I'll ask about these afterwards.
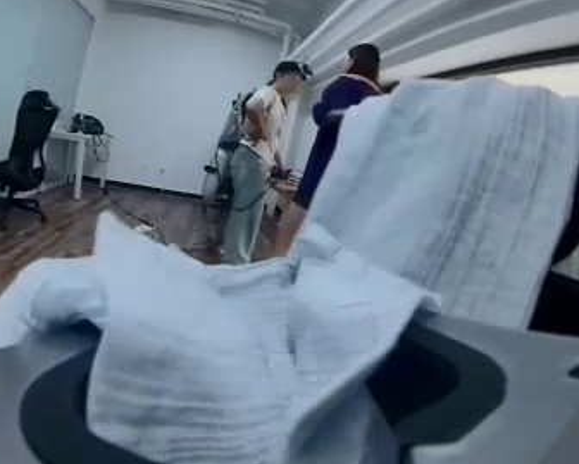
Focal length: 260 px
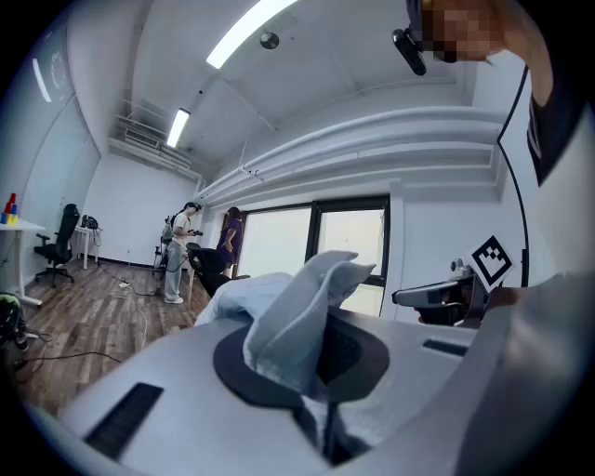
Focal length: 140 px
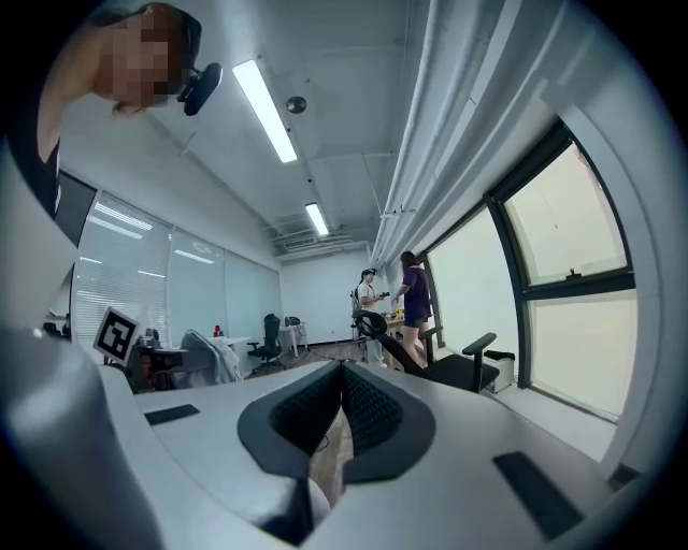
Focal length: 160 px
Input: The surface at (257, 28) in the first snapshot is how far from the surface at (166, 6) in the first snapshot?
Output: approx. 4.4 feet
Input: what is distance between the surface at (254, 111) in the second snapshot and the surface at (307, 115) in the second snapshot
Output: approx. 2.8 feet
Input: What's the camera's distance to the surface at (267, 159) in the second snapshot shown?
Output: approx. 4.7 feet
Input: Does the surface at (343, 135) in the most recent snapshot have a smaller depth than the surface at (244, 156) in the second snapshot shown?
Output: yep
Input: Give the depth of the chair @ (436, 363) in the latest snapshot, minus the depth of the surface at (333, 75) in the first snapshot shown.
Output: -5.0 feet
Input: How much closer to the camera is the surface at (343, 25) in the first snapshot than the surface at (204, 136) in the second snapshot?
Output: 2.6 feet
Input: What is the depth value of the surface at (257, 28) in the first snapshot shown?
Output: approx. 9.8 feet
